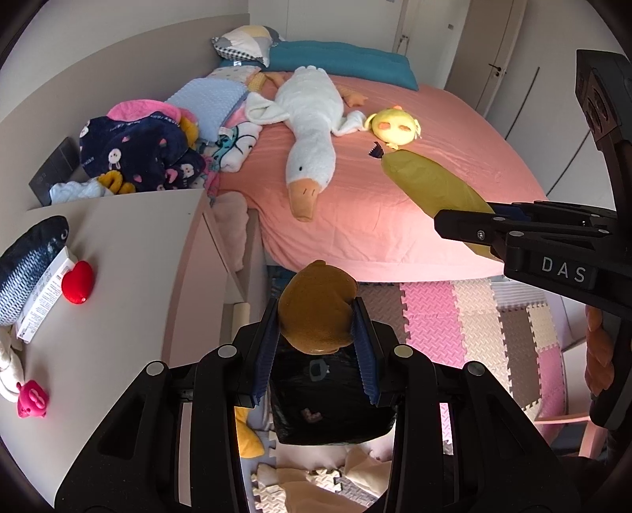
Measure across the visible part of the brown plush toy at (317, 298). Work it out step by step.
Real span: about 4.5 cm
Endpoints: (311, 354), (322, 260)
Span in pixels = sqrt((322 - 311)^2 + (354 - 260)^2) = 95 px
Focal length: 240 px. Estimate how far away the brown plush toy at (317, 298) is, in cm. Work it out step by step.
Distance from the camera = focal length * real span / span in pixels = 240 * 4.5 / 95 = 11.4 cm
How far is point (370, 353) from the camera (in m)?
0.08
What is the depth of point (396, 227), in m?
0.74
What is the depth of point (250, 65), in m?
1.13
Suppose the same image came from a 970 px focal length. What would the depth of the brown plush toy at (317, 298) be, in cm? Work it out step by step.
Distance from the camera = focal length * real span / span in pixels = 970 * 4.5 / 95 = 45.9 cm
